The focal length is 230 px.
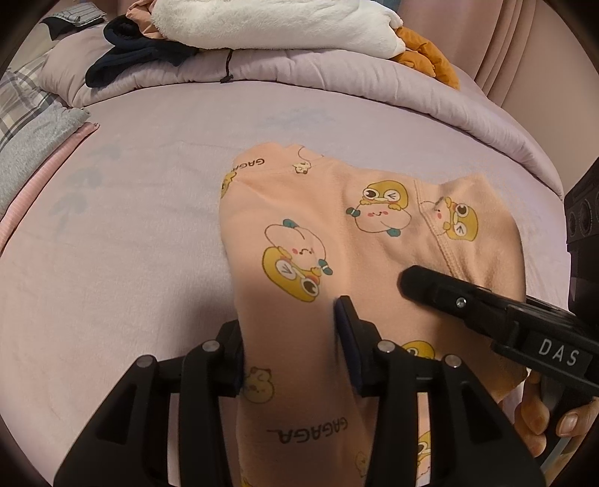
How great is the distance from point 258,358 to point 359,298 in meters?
0.059

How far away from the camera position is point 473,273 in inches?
3.86

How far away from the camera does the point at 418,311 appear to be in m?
0.099

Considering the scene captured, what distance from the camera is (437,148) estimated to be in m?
0.263

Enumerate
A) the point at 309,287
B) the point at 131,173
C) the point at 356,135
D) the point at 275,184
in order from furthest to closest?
the point at 356,135
the point at 131,173
the point at 275,184
the point at 309,287

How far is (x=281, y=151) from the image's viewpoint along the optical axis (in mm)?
139

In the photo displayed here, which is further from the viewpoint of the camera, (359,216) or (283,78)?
(283,78)

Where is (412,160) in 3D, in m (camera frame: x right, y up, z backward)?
(0.129, 0.098, -0.231)

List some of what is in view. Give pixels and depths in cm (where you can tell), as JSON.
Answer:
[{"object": "white fluffy blanket", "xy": [277, 22]}, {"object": "rolled duvet", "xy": [337, 86], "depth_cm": 30.3}, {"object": "peach printed garment", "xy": [337, 239], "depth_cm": 12.4}]

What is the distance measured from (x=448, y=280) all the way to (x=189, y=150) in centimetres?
22.6

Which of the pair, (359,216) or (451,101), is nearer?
(359,216)

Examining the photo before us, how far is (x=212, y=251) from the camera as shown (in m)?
0.133

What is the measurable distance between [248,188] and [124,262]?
0.096 m

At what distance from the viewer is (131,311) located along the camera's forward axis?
10.2cm

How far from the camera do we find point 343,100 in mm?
296

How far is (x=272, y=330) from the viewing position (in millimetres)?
80

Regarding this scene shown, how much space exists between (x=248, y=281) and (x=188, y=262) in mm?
61

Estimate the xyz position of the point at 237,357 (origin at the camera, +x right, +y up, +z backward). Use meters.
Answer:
(-0.023, -0.040, -0.072)
